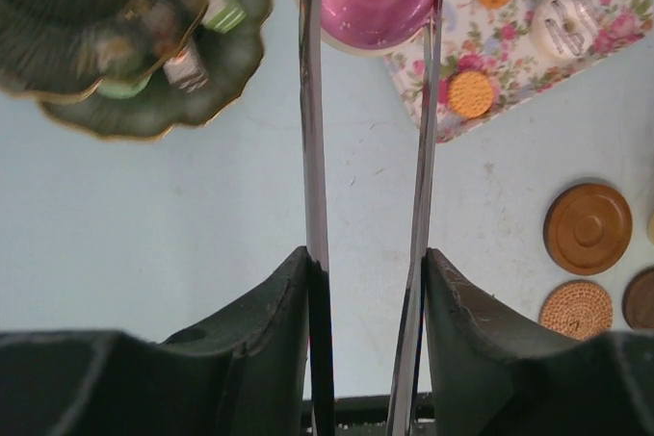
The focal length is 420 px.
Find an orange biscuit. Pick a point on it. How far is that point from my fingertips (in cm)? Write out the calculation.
Where the fingertips would meet: pixel (371, 255), depth ~ 14.9 cm
Orange biscuit: pixel (470, 89), depth ~ 43.2 cm
Forward = object depth - fingertip depth = 43.2 - 14.9 = 28.3 cm
Right of the fingertips ~ 9.8 cm
Down from the fingertips ~ -13.9 cm
Straight-line distance = sqrt(forward**2 + right**2 + down**2) = sqrt(28.3**2 + 9.8**2 + (-13.9)**2) = 33.0 cm
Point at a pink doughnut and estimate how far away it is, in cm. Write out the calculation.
Pixel: (377, 14)
Edge pixels: (322, 14), (429, 14)
Apparent span = 429 - 322 = 107 px
Actual span ~ 3.9 cm
Distance from the camera = focal length * actual span / apparent span = 420 * 3.9 / 107 = 15.3 cm
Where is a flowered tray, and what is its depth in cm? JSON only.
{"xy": [487, 45], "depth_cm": 43.9}
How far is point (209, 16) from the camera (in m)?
0.352
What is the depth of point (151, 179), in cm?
41.0
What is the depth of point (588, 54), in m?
0.458
